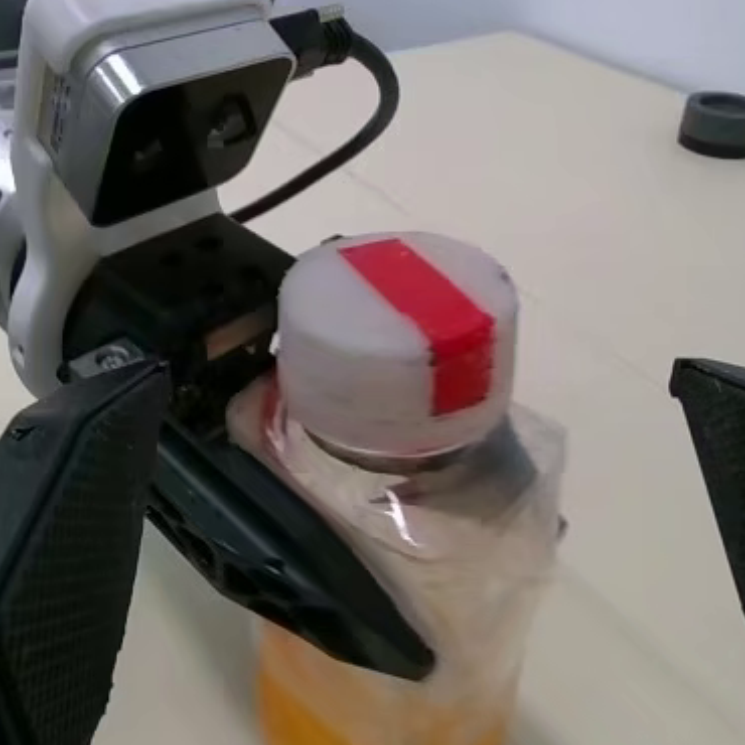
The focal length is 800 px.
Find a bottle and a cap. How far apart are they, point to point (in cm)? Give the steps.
Bottle: at (385, 417), depth: about 11.5 cm
Cap: at (399, 323), depth: about 11.2 cm
Gap in the image plane: about 1.4 cm
Depth gap = 11.5 - 11.2 = 0.3 cm
Total distance = sqrt(gap in the image plane^2 + depth gap^2) = sqrt(1.4^2 + 0.3^2) = 1.4 cm
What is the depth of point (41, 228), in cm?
16.7
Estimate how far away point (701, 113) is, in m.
0.608
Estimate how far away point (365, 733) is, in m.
0.158
